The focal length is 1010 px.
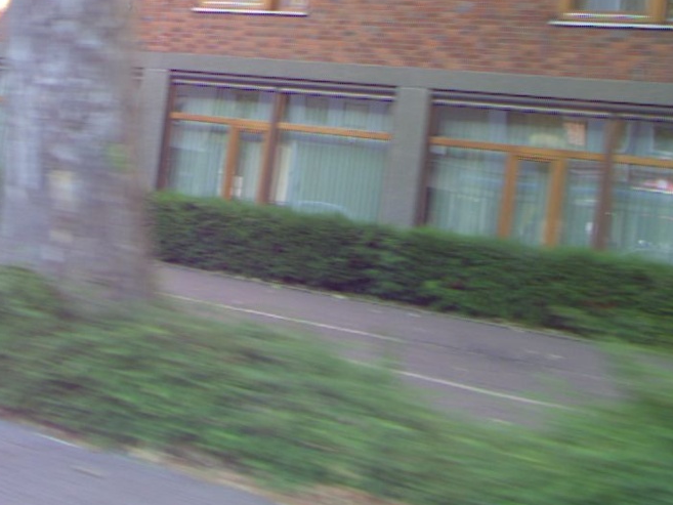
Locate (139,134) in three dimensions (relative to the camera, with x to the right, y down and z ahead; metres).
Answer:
(-1.07, -0.62, 5.47)

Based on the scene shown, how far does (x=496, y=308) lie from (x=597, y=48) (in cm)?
407

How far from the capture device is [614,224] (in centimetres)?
1586

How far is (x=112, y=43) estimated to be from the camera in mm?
5178

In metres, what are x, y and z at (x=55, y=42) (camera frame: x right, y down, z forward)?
(-1.45, -1.06, 5.11)

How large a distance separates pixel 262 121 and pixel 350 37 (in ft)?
6.83

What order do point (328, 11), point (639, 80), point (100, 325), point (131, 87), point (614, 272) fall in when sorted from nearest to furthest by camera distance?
point (100, 325) < point (131, 87) < point (614, 272) < point (639, 80) < point (328, 11)

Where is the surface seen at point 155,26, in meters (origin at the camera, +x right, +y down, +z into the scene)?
(-3.14, -3.82, 17.44)

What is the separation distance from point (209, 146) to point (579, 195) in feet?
19.7

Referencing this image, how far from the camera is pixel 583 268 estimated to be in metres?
13.7

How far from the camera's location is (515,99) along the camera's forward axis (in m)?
15.7

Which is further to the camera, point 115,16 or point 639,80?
point 639,80

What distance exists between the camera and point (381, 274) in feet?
47.5

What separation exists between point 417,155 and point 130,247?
11.3 metres

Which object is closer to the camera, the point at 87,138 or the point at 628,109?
the point at 87,138

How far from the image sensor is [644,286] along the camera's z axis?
13663mm

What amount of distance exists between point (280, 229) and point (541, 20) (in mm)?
4791

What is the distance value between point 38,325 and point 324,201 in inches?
491

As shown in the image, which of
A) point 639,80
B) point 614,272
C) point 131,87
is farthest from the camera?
point 639,80

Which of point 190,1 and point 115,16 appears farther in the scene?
point 190,1

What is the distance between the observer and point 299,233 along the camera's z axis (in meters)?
14.7

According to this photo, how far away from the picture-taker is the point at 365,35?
16.4 meters

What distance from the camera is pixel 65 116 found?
16.8 feet
